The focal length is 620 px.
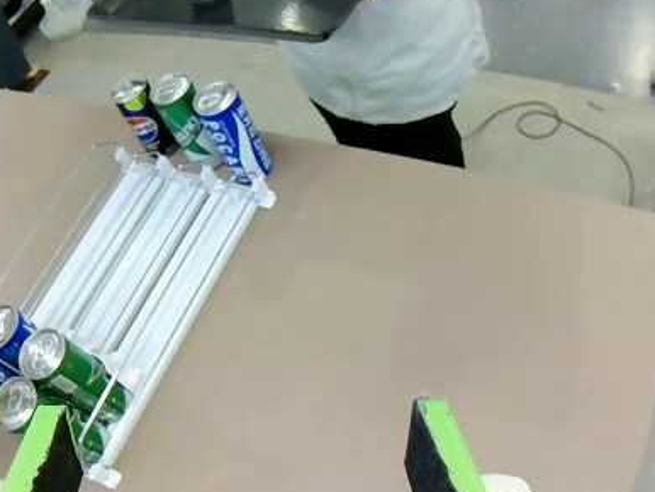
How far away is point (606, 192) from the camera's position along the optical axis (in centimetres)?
154.1

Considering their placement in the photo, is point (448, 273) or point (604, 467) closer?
point (604, 467)

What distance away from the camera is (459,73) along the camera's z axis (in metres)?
0.879

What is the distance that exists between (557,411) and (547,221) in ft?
0.645

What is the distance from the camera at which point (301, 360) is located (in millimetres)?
638

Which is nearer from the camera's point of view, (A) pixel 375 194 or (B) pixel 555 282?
(B) pixel 555 282

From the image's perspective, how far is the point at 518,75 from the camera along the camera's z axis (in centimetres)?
186.4

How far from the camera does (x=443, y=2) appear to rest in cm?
75.0

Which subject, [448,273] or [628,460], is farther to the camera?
[448,273]

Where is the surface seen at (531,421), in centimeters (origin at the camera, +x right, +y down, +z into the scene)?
(18.4, 15.5, 51.8)

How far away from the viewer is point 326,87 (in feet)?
2.982

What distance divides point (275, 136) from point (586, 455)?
55.7 cm

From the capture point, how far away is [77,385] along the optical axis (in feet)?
1.819

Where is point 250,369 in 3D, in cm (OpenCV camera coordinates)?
(-8.1, 13.3, 65.6)

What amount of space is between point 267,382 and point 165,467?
0.150m

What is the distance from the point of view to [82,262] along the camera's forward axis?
80.9cm

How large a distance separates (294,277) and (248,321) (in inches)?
2.82

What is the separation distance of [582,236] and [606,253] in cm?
3.1

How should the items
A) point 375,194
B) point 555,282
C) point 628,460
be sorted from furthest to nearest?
1. point 375,194
2. point 555,282
3. point 628,460

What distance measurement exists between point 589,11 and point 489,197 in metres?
1.648

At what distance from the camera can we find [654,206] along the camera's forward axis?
1459mm

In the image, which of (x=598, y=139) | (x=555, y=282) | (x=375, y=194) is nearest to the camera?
(x=555, y=282)

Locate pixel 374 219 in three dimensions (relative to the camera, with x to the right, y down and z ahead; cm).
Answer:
(5.3, -2.9, 69.4)
